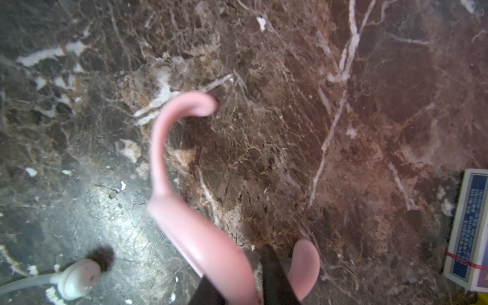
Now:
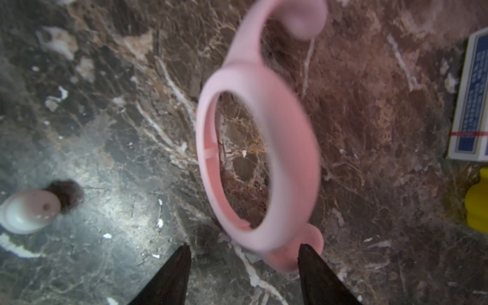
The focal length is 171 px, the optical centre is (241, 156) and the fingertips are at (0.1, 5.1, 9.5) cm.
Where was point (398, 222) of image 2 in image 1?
out of view
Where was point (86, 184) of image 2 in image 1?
[123, 256]
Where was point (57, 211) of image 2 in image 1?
[97, 279]
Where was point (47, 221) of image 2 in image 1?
[90, 290]
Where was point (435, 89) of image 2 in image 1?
[431, 211]
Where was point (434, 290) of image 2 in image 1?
out of view
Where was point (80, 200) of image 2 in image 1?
[115, 268]
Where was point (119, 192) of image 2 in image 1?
[146, 267]
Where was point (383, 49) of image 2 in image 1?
[384, 174]
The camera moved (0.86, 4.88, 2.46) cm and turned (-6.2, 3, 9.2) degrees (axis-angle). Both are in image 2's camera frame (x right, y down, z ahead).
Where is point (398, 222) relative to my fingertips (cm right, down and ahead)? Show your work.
Same point in image 1: out of view, so can't triangulate
Estimated depth ~ 13.9 cm
Right of the camera ~ 12.8 cm
Down from the camera ~ 5.0 cm
Offset = (right, down, depth) - fingertips = (12.8, 5.0, 13.9) - (0.1, 5.1, 9.5) = (12.7, -0.1, 4.4) cm
Is that point where the fingertips would close? no
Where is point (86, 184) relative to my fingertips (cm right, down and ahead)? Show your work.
Same point in image 1: (123, 256)
Lens distortion: small
Corrected for the turn = (123, 256) rotated by (6.2, -3, -9.2) degrees = (133, 253)
Shift in y = 253 - 184 = 69 px
Pixels from centre = 253 - 156 = 97 px
Depth = (focal length * move down - pixels from centre * move ahead) / shift = (171 * 4.88 - 97 * 2.46) / 69 = (834.48 - 238.62) / 69 = 595.86 / 69 = 8.6 cm
Right of the camera = (x - centre x) * depth / focal length = (86 - 241) * 8.6 / 171 = -7.8 cm
Down from the camera = (y - centre y) * depth / focal length = (184 - 156) * 8.6 / 171 = 1.4 cm
Offset = (right, down, depth) - fingertips = (-7.8, 1.4, 8.6) - (0.1, 5.1, 9.5) = (-7.9, -3.7, -0.9) cm
Is that point where the fingertips would close? no
